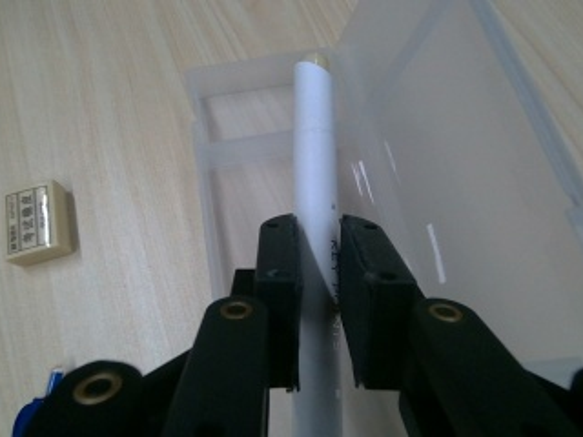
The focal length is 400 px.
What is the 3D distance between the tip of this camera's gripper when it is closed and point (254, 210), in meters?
0.070

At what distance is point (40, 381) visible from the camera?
0.150 m

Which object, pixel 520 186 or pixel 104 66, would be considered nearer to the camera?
pixel 520 186

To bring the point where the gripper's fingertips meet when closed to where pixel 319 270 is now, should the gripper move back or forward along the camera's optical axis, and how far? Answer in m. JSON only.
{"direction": "back", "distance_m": 0.025}

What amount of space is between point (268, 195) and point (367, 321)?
118 millimetres

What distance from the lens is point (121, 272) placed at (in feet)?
0.546

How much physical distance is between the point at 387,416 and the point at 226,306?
112mm

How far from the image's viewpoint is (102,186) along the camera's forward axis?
0.180m

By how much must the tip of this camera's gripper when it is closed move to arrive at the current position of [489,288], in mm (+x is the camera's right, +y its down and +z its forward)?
(56, 15, 12)

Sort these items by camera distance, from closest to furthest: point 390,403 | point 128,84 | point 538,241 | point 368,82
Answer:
point 538,241 → point 390,403 → point 368,82 → point 128,84

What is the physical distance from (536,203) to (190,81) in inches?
6.53

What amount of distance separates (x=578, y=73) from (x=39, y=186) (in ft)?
0.881

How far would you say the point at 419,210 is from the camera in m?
0.158

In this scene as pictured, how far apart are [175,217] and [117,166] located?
40mm

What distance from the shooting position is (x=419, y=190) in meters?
0.153

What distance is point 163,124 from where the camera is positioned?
19.3cm

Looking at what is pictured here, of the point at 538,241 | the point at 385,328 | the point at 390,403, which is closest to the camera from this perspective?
the point at 385,328

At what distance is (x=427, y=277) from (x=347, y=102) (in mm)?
94

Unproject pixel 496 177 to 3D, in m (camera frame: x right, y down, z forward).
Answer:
(0.056, -0.011, 0.110)

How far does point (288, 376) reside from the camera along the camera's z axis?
7.2 centimetres

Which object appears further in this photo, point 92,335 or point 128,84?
point 128,84

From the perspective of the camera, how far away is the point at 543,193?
9.5 cm

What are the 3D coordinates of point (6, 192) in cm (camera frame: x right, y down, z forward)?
(-13.2, -1.2, 17.8)

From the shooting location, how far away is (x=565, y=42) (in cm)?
21.7

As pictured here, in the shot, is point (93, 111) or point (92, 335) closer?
point (92, 335)

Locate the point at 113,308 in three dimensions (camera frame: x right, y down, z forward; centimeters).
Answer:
(-7.3, 3.7, 16.1)

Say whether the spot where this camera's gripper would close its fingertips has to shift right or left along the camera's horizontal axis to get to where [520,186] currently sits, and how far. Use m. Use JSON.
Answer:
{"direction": "right", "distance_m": 0.053}
